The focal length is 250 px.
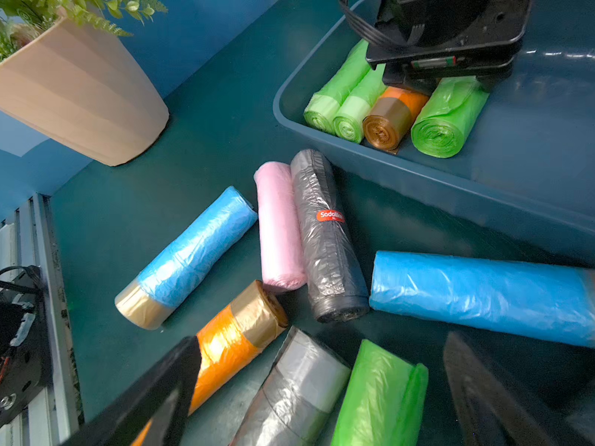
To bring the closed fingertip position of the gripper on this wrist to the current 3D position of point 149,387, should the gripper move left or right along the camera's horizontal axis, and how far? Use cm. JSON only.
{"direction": "left", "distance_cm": 5.1}

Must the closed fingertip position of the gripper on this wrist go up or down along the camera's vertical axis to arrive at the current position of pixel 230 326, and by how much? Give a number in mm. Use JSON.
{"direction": "down", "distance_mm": 30}

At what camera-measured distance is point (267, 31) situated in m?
0.560

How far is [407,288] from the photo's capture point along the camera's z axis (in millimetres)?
171

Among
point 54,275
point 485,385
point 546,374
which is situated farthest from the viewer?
point 54,275

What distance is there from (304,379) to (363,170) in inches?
6.59

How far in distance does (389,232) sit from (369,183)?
5.9 centimetres

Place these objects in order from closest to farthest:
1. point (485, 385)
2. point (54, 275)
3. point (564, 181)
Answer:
point (485, 385), point (564, 181), point (54, 275)

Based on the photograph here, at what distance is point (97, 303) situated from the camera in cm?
33.6

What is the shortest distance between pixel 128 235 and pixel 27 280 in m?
0.153

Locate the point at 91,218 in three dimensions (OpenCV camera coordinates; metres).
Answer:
(-0.342, -0.008, 0.438)

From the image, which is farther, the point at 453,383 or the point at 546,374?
the point at 546,374

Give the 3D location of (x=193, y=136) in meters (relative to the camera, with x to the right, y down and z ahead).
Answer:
(-0.183, -0.145, 0.450)

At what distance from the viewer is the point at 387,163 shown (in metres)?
0.190

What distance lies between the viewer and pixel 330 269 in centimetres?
19.3

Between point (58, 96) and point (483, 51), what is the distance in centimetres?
49.9

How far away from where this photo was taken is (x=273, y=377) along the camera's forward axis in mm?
179

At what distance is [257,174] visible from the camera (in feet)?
0.941

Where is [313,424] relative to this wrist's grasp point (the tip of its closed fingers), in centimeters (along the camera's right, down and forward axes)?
(0.0, 7.3, 6.9)

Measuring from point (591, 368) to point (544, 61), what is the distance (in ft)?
0.944

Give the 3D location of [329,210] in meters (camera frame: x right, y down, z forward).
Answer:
(0.030, -0.011, 0.224)

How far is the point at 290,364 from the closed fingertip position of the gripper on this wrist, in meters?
0.091

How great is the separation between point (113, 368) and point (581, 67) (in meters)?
0.572

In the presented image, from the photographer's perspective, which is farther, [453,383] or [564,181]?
[564,181]

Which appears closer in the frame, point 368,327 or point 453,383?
point 453,383

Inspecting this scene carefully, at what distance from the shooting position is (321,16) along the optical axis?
19.85 inches

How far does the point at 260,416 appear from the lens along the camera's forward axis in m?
0.169
